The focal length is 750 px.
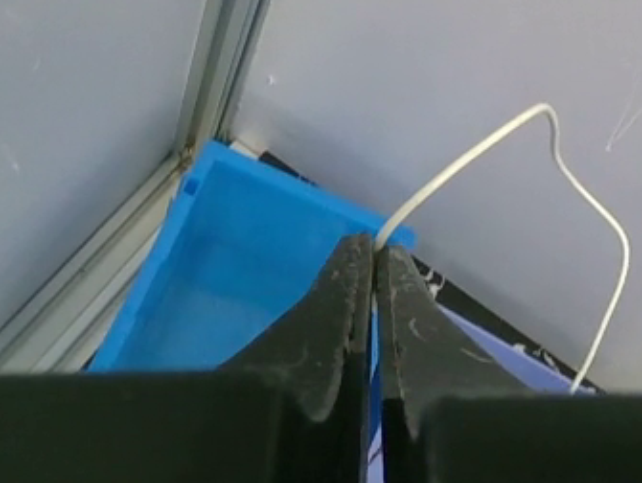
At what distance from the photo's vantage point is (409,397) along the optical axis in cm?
7.6

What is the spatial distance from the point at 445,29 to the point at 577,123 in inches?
3.69

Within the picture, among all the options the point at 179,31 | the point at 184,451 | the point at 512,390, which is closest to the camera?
the point at 184,451

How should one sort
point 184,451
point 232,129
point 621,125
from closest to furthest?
1. point 184,451
2. point 621,125
3. point 232,129

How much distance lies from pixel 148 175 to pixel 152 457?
60.5cm

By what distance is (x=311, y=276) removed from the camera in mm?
582

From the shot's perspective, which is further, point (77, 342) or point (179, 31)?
point (77, 342)

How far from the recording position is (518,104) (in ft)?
1.412

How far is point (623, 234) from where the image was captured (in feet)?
1.523

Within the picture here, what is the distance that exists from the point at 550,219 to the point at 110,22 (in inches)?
11.89

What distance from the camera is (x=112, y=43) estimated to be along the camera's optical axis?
390 millimetres

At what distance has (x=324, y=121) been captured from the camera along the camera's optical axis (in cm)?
55.0

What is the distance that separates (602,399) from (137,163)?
22.09 inches

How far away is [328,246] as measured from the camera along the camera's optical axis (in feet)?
1.747

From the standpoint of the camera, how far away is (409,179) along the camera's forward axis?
1.797ft

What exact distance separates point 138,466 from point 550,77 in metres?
0.404

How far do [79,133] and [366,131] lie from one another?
0.197 meters

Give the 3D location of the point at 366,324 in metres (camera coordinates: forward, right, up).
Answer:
(0.104, 0.006, -0.011)

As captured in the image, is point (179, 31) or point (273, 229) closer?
point (179, 31)

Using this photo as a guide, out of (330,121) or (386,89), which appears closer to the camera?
(386,89)

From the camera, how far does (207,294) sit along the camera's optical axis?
1.842ft

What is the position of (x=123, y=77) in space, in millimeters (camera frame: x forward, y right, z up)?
(433, -113, 95)

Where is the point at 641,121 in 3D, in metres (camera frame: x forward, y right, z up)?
(0.388, 0.174, 0.065)
